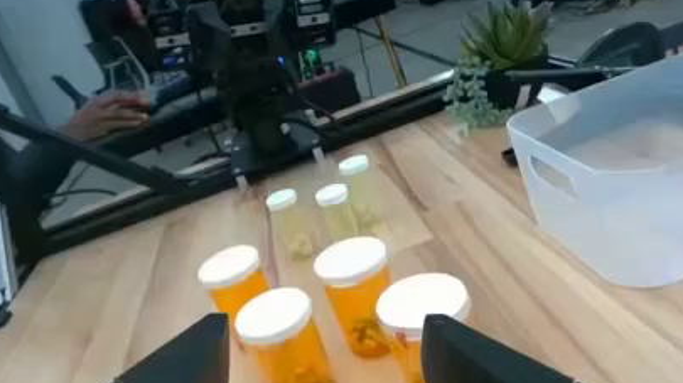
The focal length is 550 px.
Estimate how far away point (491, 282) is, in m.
0.37
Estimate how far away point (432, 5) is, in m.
4.50
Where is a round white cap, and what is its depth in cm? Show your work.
Position in the image: (429, 294)
Edge pixels: (382, 322), (463, 285)
Size in the image = sqrt((463 - 382)^2 + (322 - 285)^2) = 89 px
Real size: about 4.4 cm
Depth = focal length * real size / size in the image = 550 * 4.4 / 89 = 27.2 cm
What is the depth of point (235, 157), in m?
0.74
